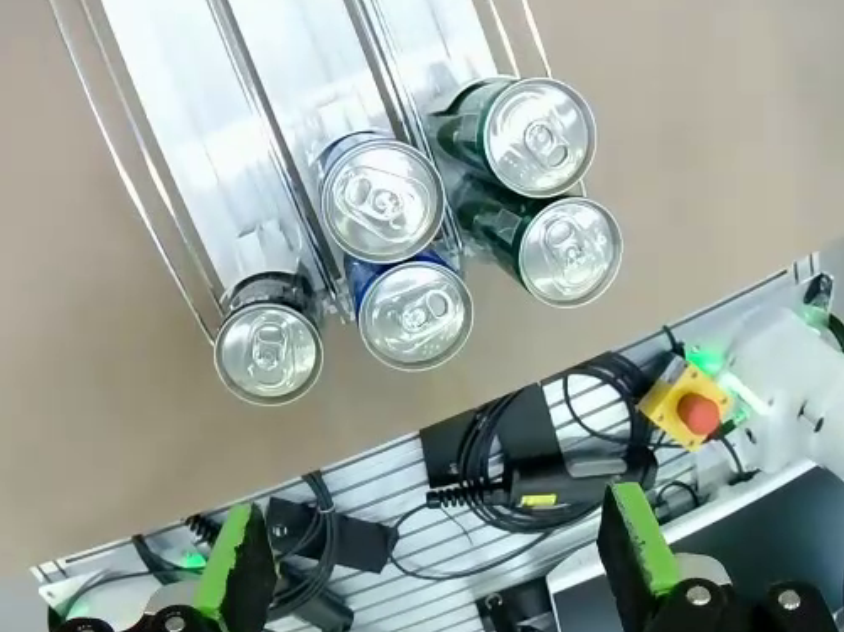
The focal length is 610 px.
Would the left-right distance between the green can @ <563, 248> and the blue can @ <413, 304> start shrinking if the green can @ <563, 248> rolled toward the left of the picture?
Yes
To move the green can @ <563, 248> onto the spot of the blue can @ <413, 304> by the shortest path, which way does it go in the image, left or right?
Left
